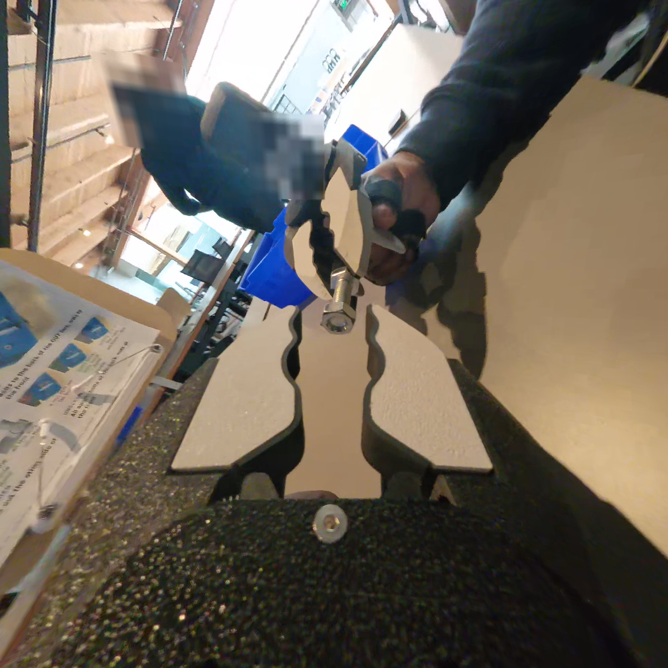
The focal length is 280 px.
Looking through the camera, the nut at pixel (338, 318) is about 14.2 centimeters away.
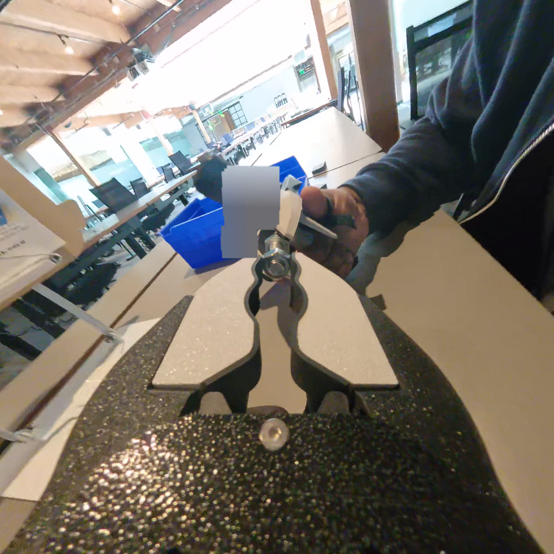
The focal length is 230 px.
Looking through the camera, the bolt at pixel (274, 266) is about 13.4 centimeters away.
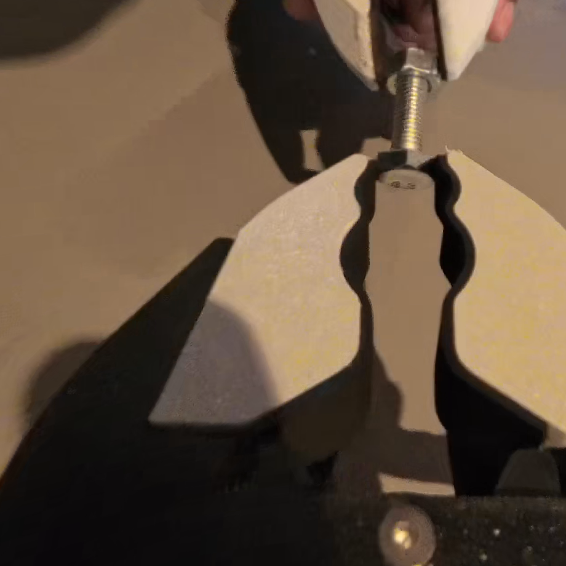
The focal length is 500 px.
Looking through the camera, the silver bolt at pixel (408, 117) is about 12.9 centimeters away.
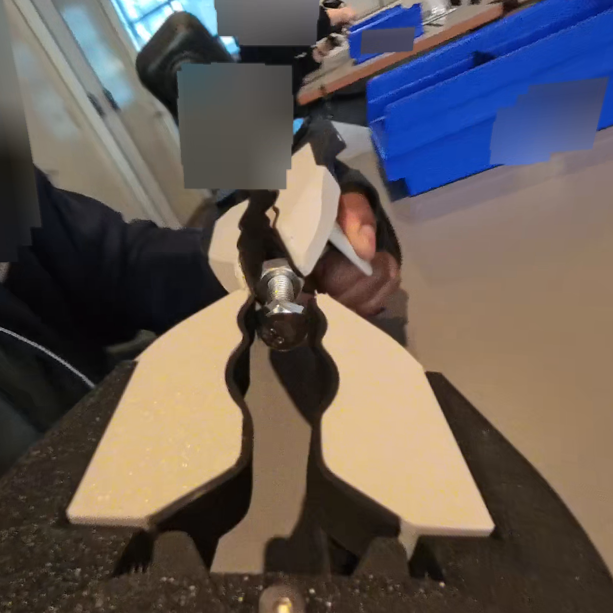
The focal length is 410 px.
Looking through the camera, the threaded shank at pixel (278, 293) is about 14.0 centimeters away.
